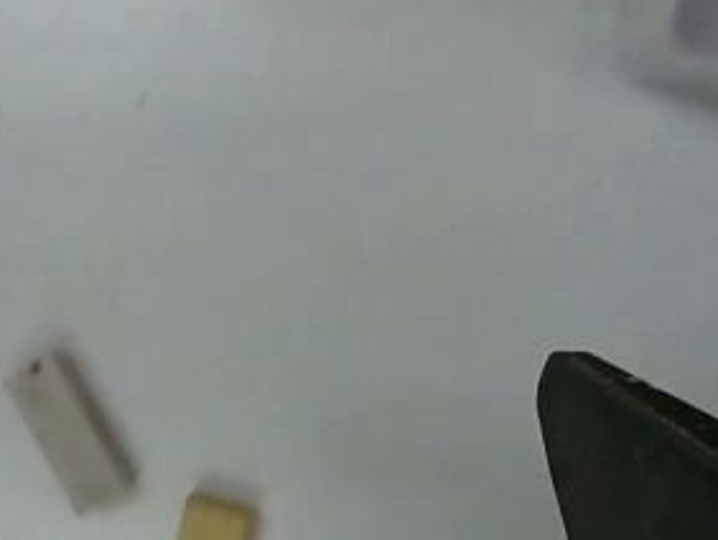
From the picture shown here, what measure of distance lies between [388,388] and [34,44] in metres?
0.16

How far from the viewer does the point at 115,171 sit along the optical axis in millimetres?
318

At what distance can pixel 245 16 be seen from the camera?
0.31m

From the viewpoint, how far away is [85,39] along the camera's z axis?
0.31 meters

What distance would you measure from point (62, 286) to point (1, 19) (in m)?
0.09

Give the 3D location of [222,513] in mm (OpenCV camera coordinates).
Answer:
(-44, 78, 322)

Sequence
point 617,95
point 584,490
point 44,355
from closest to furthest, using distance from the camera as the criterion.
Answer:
point 584,490, point 617,95, point 44,355

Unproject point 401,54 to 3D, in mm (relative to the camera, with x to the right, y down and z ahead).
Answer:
(12, -66, 308)

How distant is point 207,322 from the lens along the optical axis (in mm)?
324

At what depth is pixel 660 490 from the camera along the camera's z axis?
111 mm

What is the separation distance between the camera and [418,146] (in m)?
0.31

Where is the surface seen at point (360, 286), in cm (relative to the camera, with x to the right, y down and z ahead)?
(0.0, 0.5, 31.9)

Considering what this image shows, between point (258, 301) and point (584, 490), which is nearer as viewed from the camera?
point (584, 490)

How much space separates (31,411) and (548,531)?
0.567ft

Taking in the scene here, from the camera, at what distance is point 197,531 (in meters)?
0.33

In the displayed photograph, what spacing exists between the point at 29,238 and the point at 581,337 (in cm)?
17.9

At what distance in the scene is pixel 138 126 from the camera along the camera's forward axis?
315 mm

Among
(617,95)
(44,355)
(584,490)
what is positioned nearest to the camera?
(584,490)

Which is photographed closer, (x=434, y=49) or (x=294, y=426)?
(x=434, y=49)

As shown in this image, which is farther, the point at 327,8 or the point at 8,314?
the point at 8,314

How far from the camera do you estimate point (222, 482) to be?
1.086 ft

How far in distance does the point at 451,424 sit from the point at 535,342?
3.7cm

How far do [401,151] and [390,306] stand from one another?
0.05 meters
